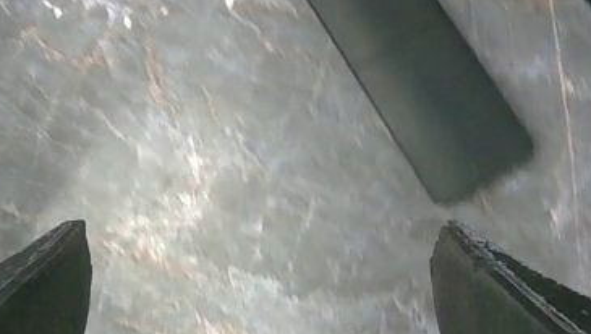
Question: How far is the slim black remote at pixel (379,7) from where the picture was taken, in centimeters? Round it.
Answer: Roughly 25 cm from the viewpoint.

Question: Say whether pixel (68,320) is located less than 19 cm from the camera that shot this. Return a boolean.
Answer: True

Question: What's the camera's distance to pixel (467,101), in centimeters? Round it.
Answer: 24 cm, roughly.

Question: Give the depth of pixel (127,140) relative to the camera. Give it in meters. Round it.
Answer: About 0.27 m.

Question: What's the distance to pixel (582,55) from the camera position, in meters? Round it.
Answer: I'd estimate 0.24 m.

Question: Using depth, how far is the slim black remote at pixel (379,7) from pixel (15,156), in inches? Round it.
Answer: They're about 6 in apart.

